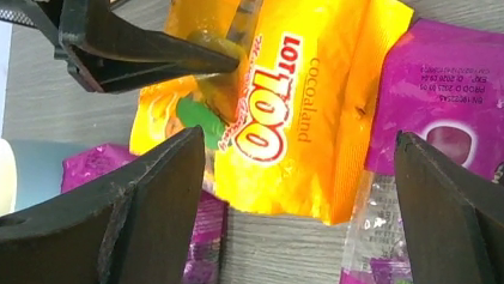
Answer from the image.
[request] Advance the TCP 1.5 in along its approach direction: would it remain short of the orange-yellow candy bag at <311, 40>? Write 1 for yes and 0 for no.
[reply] 1
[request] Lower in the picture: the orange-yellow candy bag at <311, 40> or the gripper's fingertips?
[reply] the gripper's fingertips
